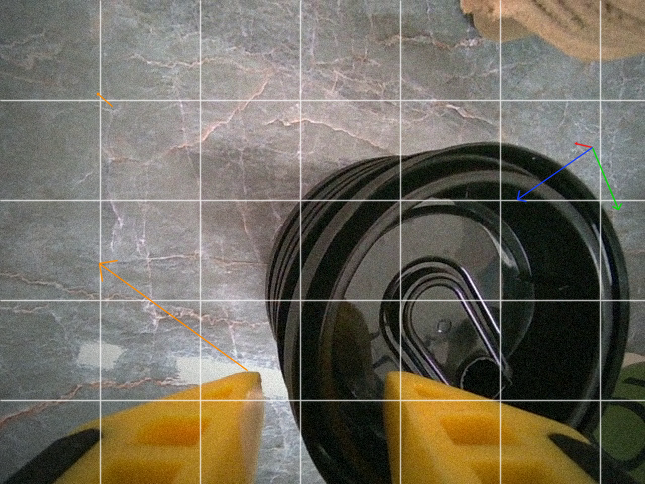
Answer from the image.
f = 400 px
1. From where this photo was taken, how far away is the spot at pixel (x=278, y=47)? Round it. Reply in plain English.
Its depth is about 5 inches.
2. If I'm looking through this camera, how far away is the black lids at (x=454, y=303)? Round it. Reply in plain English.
Roughly 4 inches from the viewpoint.
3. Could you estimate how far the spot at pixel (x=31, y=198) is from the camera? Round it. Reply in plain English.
5 inches, roughly.
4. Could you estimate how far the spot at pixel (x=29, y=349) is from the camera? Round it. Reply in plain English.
Around 5 inches.
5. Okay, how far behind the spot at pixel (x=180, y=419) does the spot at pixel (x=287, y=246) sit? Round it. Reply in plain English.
2 inches behind.
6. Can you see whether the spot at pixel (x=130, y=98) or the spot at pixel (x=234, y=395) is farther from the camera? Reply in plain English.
The spot at pixel (x=130, y=98) is the farther one.
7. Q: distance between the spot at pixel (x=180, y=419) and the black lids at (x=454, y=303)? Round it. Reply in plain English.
Approximately 3 inches.
